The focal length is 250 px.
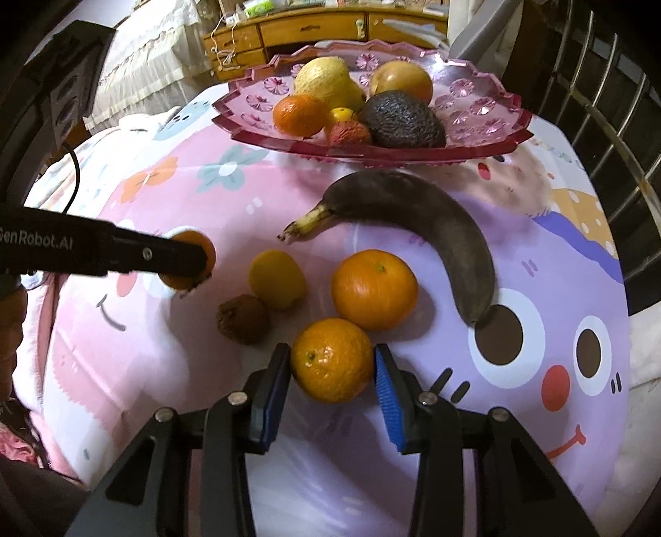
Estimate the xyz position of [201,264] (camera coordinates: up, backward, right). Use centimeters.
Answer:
(1.1, -12.6, -7.1)

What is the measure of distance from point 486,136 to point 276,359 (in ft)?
0.72

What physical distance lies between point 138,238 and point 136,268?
0.01 meters

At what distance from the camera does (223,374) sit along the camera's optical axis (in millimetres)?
145

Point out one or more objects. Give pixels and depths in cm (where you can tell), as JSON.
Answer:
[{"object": "pink glass fruit plate", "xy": [488, 123]}, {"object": "small orange", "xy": [331, 359], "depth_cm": 10.3}, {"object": "wooden dresser", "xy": [314, 29]}, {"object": "yellow fruit", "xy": [276, 279], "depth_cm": 13.8}, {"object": "brown fruit", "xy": [244, 317], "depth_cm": 13.3}, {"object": "blackened banana", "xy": [433, 219], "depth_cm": 14.4}]

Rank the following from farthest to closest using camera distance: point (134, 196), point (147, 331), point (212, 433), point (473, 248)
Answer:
1. point (134, 196)
2. point (147, 331)
3. point (473, 248)
4. point (212, 433)

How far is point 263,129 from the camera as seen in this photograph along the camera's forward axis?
17.4 centimetres

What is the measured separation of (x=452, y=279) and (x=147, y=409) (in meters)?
0.23

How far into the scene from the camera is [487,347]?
0.13 metres

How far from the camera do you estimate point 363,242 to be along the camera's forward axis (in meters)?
0.17

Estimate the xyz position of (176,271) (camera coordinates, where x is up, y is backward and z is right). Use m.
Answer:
(0.007, -0.112, -0.079)

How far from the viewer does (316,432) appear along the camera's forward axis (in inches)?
5.00

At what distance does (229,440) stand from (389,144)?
0.650 feet

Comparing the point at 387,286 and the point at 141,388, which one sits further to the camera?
the point at 141,388

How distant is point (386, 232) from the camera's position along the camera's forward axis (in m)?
0.17

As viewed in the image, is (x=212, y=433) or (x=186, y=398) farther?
(x=186, y=398)

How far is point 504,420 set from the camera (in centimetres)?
6.1

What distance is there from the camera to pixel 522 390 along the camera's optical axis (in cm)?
11.9
